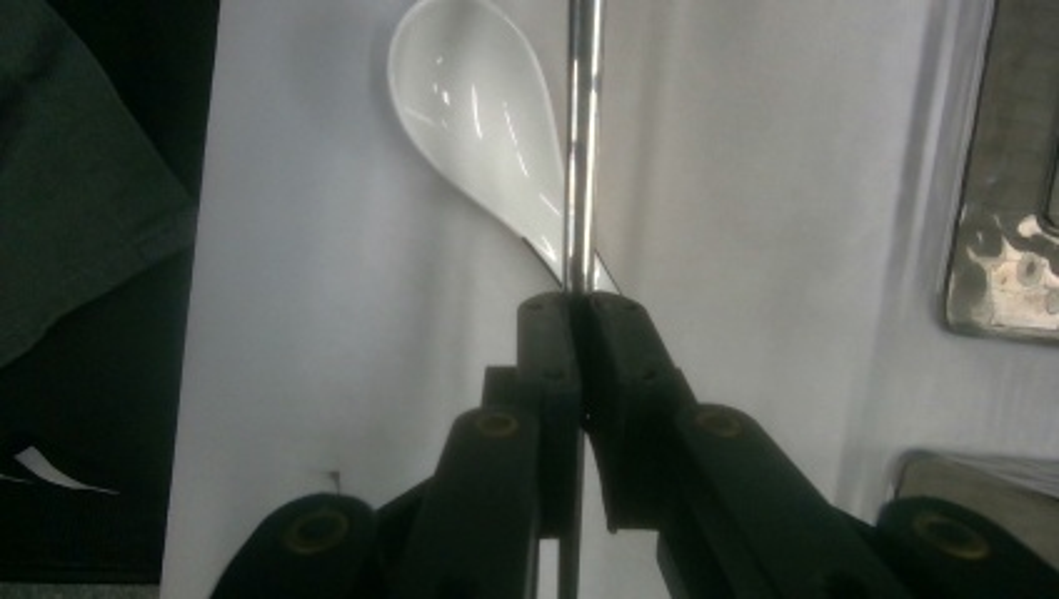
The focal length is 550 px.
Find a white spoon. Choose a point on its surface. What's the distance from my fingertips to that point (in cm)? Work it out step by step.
Where the fingertips would meet: at (571, 331), depth ≈ 11.2 cm
White spoon: at (468, 88), depth ≈ 15.0 cm
Ahead = object depth - fingertip depth = 15.0 - 11.2 = 3.8 cm
Right of the fingertips ≈ -2.6 cm
Down from the fingertips ≈ -6.5 cm
Total distance = √(ahead² + right² + down²) = √(3.8² + (-2.6)² + (-6.5)²) = 8.0 cm
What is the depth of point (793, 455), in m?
0.20
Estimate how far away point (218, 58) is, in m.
0.15
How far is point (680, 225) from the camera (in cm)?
18.0
